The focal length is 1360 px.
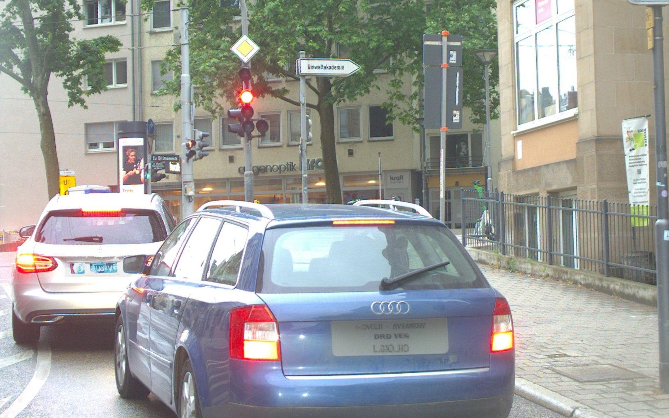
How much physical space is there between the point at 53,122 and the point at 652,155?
51.2m

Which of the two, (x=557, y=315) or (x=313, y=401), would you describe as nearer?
(x=313, y=401)

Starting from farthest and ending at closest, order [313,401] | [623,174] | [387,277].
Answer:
1. [623,174]
2. [387,277]
3. [313,401]

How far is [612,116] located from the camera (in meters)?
19.2

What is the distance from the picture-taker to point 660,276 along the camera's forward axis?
18402 millimetres

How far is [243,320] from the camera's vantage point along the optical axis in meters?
6.70

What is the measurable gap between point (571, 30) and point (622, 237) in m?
5.23

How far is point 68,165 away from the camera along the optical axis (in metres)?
54.1

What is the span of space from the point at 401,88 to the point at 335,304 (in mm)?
52489

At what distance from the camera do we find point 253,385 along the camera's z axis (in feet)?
21.6

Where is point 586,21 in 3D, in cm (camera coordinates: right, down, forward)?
(366, -270, 1975)

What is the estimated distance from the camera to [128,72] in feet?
213

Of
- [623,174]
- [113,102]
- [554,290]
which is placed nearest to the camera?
[554,290]

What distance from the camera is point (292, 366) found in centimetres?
662

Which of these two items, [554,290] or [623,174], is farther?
[623,174]

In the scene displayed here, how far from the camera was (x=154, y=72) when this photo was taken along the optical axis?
64176mm

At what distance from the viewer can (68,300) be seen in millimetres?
12436

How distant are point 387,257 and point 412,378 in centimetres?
70

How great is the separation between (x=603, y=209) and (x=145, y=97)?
4723 cm

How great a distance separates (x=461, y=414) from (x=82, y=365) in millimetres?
5724

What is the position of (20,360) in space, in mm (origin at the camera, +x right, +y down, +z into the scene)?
(-2818, 1351, 12173)

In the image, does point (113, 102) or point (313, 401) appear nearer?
point (313, 401)

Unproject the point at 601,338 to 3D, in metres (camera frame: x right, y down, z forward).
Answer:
(2.52, 1.21, 12.87)
